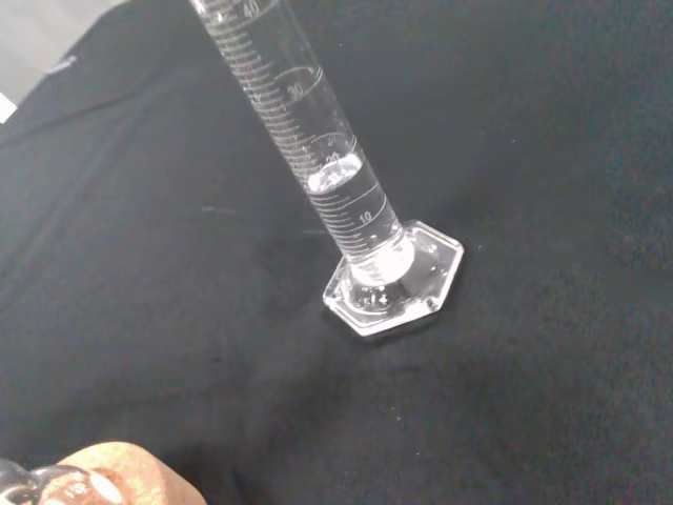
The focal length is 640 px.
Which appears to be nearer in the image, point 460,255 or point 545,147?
point 460,255

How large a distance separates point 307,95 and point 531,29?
0.22 metres

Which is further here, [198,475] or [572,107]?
[572,107]

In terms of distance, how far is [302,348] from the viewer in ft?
0.88

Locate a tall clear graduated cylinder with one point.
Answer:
[317,143]

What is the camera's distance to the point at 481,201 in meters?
0.29

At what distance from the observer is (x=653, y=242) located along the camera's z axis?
0.23 metres

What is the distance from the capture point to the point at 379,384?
9.38 inches

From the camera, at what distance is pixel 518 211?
27.1cm

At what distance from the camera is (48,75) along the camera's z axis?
0.79m

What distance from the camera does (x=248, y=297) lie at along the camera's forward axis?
31.0 centimetres

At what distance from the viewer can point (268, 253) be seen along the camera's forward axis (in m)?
0.33

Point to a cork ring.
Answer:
[117, 476]

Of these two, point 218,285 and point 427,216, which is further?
point 218,285

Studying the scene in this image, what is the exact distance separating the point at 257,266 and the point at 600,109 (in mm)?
179

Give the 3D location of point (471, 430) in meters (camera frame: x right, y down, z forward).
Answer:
(0.043, 0.057, 0.209)

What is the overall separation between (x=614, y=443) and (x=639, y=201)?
10.3 centimetres

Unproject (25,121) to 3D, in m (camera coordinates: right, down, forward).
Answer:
(-0.332, -0.141, 0.688)

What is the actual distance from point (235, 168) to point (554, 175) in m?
0.21
